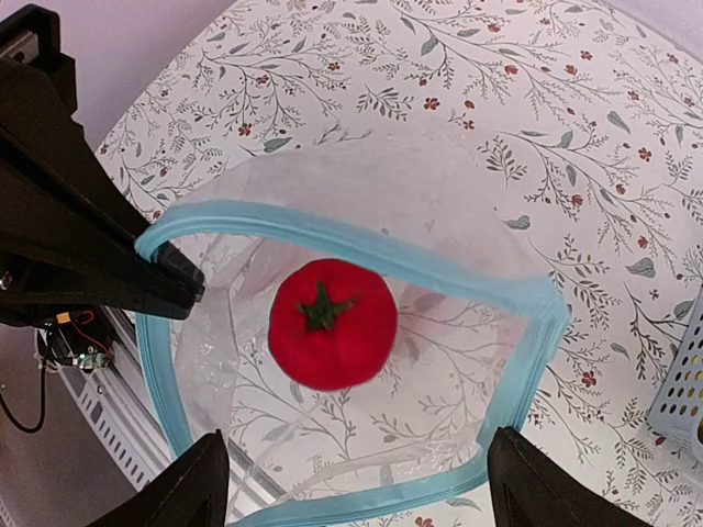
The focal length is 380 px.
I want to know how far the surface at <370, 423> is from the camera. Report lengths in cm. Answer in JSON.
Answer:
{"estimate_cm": 28.9}
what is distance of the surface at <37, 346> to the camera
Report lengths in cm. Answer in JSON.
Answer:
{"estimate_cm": 38.8}
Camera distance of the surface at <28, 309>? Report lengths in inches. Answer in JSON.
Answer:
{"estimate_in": 11.4}
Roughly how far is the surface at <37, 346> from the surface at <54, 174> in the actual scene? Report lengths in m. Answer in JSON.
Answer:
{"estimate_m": 0.511}
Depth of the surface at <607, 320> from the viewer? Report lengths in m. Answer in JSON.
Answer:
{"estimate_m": 0.268}
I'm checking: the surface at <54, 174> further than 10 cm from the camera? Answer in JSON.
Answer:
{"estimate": false}
